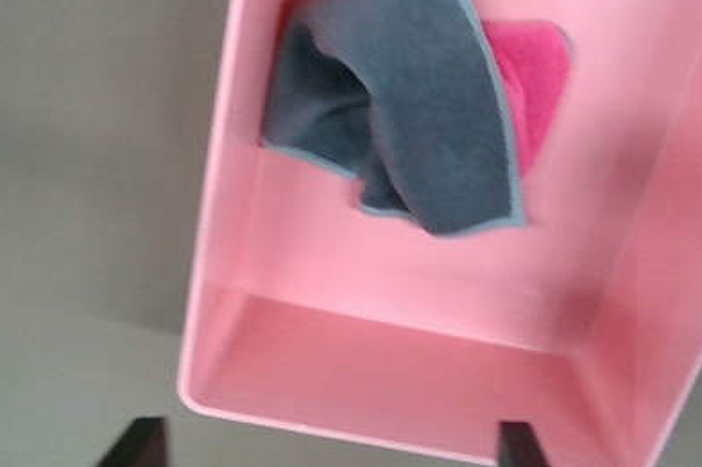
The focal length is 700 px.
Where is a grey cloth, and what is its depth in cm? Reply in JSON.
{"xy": [385, 93], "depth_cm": 32.6}
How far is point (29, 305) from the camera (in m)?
0.433
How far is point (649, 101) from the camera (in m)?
0.382
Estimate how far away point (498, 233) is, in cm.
41.1
